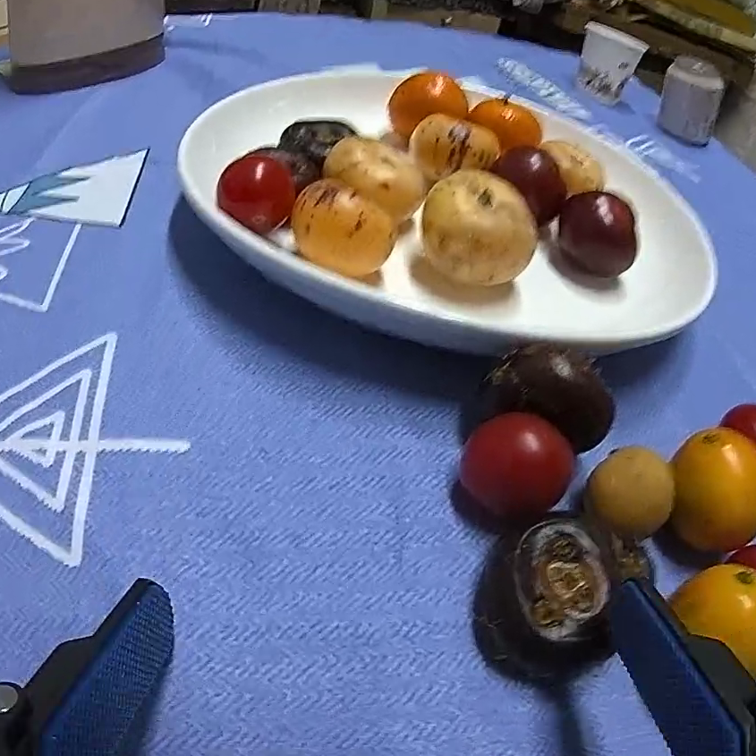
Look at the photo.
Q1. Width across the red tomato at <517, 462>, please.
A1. 30 mm

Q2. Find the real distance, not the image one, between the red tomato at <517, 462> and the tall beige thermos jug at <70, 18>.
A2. 490 mm

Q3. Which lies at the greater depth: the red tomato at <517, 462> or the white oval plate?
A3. the white oval plate

